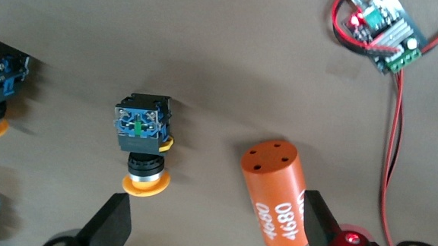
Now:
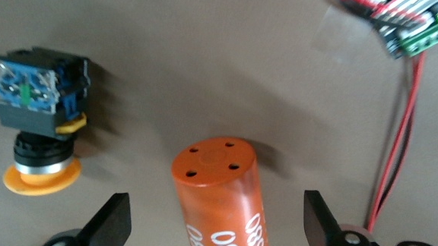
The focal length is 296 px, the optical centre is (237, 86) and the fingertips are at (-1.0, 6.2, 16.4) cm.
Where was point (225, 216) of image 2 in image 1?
[283, 193]
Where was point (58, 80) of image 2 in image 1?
[158, 115]
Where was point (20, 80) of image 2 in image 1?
[134, 118]
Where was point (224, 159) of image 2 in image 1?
[277, 155]
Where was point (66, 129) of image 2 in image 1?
[164, 148]
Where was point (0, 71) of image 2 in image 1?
[121, 114]
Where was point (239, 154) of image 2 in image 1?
[286, 151]
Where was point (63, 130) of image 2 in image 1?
[162, 149]
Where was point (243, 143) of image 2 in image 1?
[287, 143]
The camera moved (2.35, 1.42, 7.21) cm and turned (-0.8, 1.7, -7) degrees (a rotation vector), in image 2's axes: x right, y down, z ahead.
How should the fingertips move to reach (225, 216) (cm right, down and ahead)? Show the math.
In image 1: (283, 193)
Lens distortion: small
Without the rotation = (283, 193) rotated by (0.8, -1.7, 7) degrees = (261, 192)
Parallax in x = 261 − 225 = 36 px
Pixels from centre = 261 − 237 = 24 px
Depth = (focal length × move right − pixels from centre × move ahead) ÷ parallax = (296 × 2.35 − 24 × 7.21) ÷ 36 = (695.6 − 173.04) ÷ 36 = 522.56 ÷ 36 = 14.5 cm
Right of the camera = (x − centre x) × depth ÷ focal length = (225 − 237) × 14.5 ÷ 296 = -0.6 cm
Down from the camera = (y − centre y) × depth ÷ focal length = (216 − 86) × 14.5 ÷ 296 = 6.4 cm
From the fingertips = (right, down, depth) − fingertips = (-0.6, 6.4, 14.5) − (-1.0, 6.2, 16.4) = (0.4, 0.2, -1.9) cm
Would closing now pinch that exact spot? yes
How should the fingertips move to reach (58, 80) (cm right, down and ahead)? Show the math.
In image 1: (158, 115)
Lens distortion: small
Without the rotation = (158, 115) rotated by (0.8, -1.7, 7) degrees = (146, 101)
Parallax in x = 146 − 58 = 88 px
Pixels from centre = 146 − 237 = -91 px
Depth = (focal length × move right − pixels from centre × move ahead) ÷ parallax = (296 × 2.35 − (-91) × 7.21) ÷ 88 = (695.6 − (-656.11)) ÷ 88 = 1351.71 ÷ 88 = 15.4 cm
Right of the camera = (x − centre x) × depth ÷ focal length = (58 − 237) × 15.4 ÷ 296 = -9.3 cm
Down from the camera = (y − centre y) × depth ÷ focal length = (80 − 86) × 15.4 ÷ 296 = -0.3 cm
From the fingertips = (right, down, depth) − fingertips = (-9.3, -0.3, 15.4) − (-1.0, 6.2, 16.4) = (-8.3, -6.5, -1.0) cm
Would closing now pinch that exact spot? no
